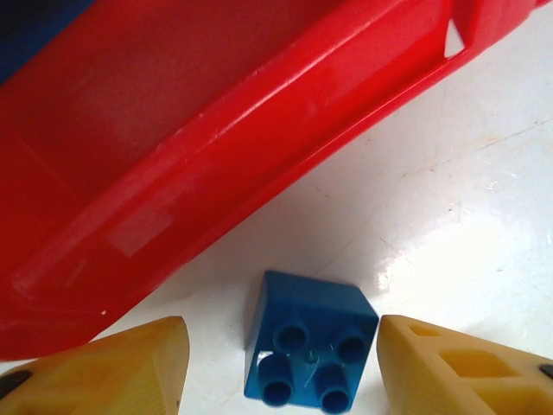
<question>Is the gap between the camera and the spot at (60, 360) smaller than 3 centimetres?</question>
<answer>no</answer>
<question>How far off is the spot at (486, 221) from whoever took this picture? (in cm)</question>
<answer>10.8 centimetres</answer>
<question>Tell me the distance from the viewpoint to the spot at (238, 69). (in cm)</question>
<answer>8.9 centimetres</answer>
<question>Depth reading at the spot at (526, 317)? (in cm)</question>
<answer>11.7 centimetres</answer>
